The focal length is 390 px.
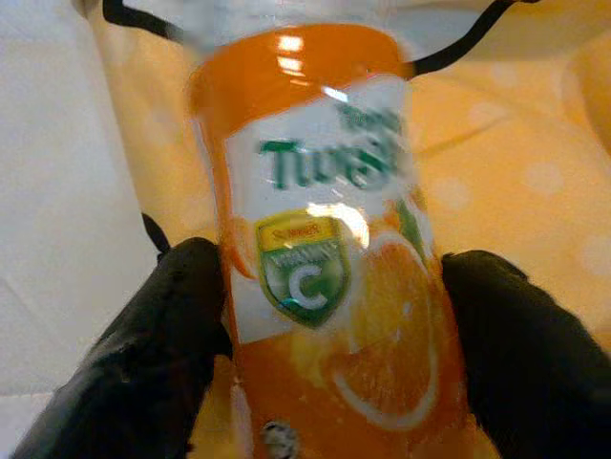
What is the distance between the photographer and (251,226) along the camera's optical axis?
0.256ft

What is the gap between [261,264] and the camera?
0.248 feet

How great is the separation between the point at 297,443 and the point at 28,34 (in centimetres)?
16.7

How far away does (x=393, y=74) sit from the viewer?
8.9 centimetres

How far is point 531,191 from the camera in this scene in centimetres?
11.3

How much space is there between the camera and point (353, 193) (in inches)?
3.05

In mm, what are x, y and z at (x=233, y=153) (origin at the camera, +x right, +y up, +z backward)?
(-15, 15, -81)

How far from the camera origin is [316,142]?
77mm

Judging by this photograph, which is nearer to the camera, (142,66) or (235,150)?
(235,150)

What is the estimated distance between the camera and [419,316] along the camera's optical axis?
0.076 meters

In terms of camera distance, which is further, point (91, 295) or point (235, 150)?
point (91, 295)

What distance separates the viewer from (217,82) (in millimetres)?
83

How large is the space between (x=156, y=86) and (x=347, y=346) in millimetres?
105

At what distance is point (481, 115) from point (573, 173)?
0.031 metres

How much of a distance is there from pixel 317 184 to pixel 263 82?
0.079 ft

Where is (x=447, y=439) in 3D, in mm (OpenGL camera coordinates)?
(27, -41, -75)

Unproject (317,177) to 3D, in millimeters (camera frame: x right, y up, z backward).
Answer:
(2, 9, -77)

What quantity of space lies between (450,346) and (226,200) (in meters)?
0.055

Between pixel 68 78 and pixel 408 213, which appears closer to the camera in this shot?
pixel 408 213

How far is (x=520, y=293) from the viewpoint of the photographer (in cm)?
7.3
